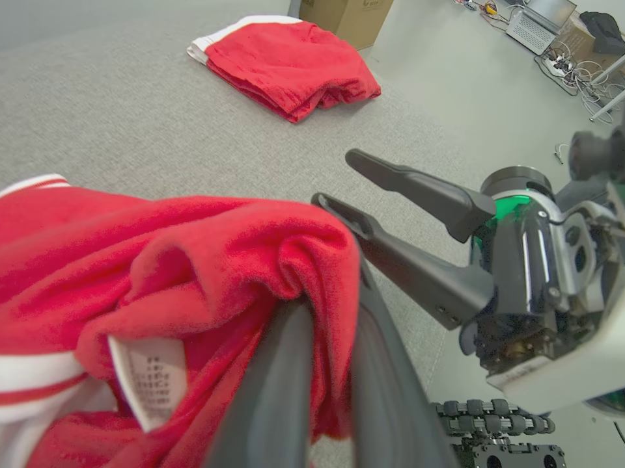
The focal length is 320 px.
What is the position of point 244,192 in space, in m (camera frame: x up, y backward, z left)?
(0.033, -0.248, 0.053)

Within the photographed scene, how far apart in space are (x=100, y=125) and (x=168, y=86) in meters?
0.079

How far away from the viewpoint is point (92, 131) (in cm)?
23.3

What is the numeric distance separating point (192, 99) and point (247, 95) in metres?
0.055

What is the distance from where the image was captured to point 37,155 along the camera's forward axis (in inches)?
8.15

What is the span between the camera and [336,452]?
178 mm

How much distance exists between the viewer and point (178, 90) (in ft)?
0.951

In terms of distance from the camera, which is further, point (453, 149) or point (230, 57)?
point (453, 149)

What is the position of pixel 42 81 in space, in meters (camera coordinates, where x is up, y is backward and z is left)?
(0.123, -0.245, 0.218)

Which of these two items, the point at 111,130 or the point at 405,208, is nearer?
the point at 111,130

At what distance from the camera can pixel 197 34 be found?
0.360 metres

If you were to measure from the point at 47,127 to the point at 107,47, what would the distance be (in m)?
0.127

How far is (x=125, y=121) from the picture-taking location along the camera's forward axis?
0.812ft

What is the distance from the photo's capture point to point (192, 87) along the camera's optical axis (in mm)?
298

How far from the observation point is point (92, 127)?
0.234 metres

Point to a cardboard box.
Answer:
(346, 15)

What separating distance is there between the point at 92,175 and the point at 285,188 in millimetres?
137
